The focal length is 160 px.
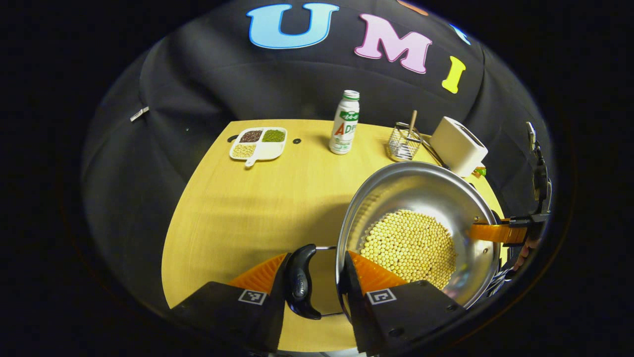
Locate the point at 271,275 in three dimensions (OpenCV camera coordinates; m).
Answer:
(-0.032, 0.075, 0.091)

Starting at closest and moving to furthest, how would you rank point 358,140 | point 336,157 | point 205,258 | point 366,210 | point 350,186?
point 366,210, point 205,258, point 350,186, point 336,157, point 358,140

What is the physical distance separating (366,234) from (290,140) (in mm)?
400

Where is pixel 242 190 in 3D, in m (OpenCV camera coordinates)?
(-0.169, 0.021, 0.337)

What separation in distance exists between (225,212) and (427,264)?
15.06 inches

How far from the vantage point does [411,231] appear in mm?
199

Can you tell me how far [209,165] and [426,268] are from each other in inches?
21.64

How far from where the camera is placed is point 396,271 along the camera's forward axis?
15.6cm

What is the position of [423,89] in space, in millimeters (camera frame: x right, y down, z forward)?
(495, -488, 487)

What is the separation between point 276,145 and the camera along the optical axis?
0.431m

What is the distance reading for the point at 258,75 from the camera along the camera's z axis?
16.70 inches

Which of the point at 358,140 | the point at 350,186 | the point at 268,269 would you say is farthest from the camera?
the point at 358,140

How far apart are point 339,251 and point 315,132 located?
1.613 ft

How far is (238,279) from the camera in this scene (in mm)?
78

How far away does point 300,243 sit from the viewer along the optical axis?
27.0 centimetres

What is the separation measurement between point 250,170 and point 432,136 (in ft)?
2.283

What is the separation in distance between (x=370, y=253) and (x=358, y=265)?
84 millimetres

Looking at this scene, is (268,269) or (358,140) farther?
(358,140)

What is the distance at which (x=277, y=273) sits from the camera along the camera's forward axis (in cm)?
9.4

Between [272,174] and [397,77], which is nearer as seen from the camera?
[272,174]

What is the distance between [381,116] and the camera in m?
0.635

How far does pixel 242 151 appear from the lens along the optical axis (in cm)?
40.6

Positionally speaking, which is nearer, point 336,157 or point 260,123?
point 336,157
